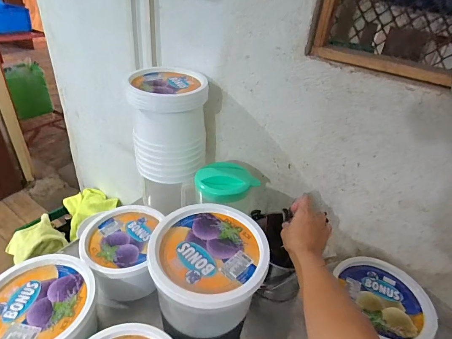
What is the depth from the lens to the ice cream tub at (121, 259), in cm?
62.1
